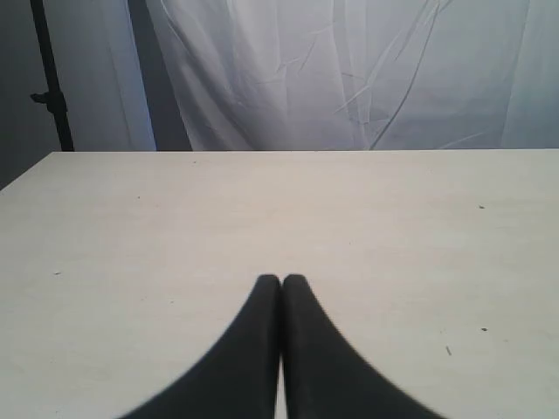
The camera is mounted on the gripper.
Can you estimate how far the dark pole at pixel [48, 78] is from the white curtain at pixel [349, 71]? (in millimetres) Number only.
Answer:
511
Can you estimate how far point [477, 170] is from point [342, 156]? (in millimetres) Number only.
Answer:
187
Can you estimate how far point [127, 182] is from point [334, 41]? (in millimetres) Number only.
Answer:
414
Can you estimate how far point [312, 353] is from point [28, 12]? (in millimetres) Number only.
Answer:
959
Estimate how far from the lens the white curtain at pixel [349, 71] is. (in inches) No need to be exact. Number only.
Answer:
30
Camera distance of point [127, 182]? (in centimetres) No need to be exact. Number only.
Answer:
60
